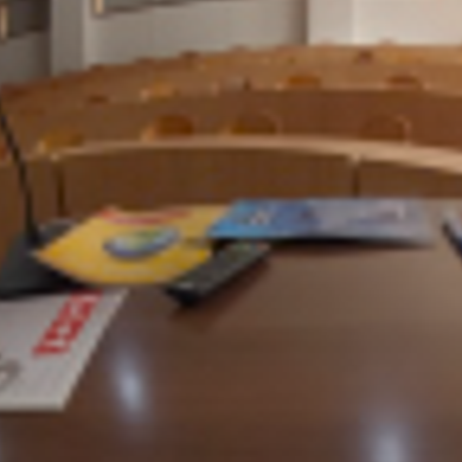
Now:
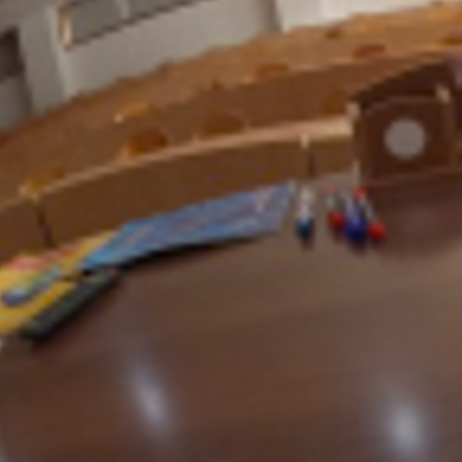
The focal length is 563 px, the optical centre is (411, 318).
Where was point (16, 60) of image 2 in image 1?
[43, 17]
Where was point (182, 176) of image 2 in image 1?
[216, 168]
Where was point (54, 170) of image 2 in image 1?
[69, 135]
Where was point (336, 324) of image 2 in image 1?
out of view
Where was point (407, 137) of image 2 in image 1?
out of view
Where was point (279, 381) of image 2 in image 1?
out of view
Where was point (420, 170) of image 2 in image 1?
out of view
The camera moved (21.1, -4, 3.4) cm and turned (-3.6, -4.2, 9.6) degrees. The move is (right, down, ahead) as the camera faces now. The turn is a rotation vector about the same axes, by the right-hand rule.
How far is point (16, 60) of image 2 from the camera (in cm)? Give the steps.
Match in image 1: (43, 17)
Lens distortion: too large to triangulate
Estimated depth ≈ 576.6 cm
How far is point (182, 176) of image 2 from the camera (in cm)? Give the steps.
Match in image 1: (216, 168)
Lens distortion: too large to triangulate
Estimated depth ≈ 224.2 cm
